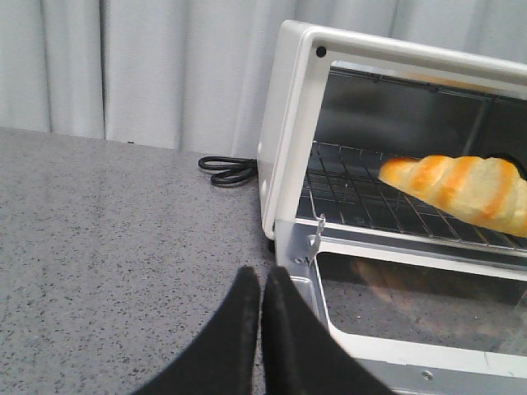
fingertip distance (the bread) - 27 cm.
